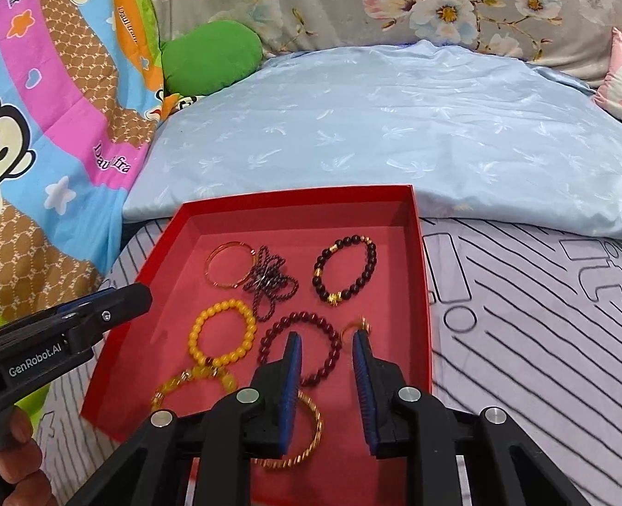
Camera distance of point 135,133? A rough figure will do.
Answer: 0.48m
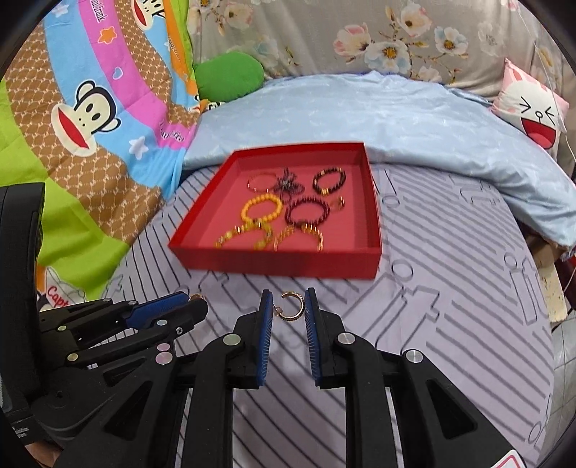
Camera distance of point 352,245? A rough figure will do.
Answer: 0.26m
